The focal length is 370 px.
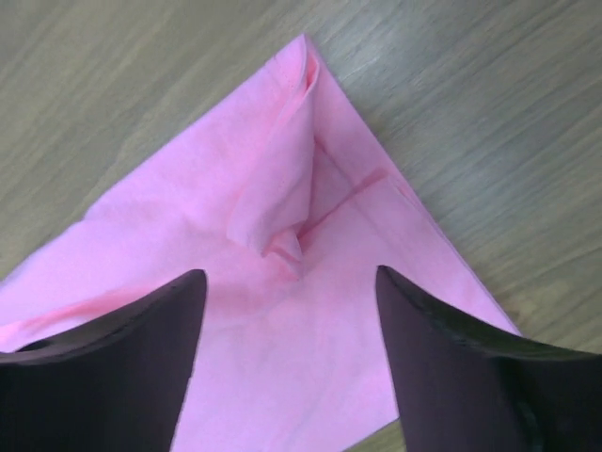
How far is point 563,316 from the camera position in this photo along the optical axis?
0.20 meters

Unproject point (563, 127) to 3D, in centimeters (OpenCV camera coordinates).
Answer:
(12.3, -4.8, 17.3)

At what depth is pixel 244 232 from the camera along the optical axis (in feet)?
0.67

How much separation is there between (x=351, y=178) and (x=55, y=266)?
18.6 centimetres

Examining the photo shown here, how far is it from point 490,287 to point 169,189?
182 millimetres

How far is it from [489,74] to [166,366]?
0.585ft

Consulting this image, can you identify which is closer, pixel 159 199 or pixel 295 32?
pixel 295 32

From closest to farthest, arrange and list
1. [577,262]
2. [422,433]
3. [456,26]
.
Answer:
[422,433] < [456,26] < [577,262]

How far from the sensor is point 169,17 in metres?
0.18

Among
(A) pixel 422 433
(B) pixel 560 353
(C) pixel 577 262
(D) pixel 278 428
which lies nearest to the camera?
(B) pixel 560 353

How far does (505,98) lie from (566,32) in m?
0.04

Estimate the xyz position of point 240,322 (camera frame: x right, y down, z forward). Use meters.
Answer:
(-0.038, 0.056, 0.223)

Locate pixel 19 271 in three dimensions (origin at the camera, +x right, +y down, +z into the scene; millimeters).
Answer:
(-176, 27, 229)

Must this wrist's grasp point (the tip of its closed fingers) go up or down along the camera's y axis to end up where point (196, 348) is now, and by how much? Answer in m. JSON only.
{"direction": "down", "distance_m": 0.024}

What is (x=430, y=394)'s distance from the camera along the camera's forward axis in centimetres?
8.6

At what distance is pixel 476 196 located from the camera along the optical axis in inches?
7.34

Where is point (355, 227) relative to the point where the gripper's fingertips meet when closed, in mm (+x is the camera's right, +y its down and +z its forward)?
(33, -20, 49)

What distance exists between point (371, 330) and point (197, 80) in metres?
0.17

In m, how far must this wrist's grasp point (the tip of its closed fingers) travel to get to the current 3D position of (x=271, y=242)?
0.06

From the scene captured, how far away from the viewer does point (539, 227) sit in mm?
188

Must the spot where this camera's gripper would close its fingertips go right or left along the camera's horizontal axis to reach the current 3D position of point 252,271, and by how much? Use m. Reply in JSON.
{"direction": "left", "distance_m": 0.023}

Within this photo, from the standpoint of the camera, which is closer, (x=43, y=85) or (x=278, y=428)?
(x=43, y=85)

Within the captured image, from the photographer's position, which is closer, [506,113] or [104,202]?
[506,113]

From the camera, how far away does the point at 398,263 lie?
20.2 centimetres

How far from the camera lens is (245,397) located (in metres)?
0.24

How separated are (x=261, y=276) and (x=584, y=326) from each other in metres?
0.18

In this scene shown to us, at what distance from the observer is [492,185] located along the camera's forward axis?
7.24 inches
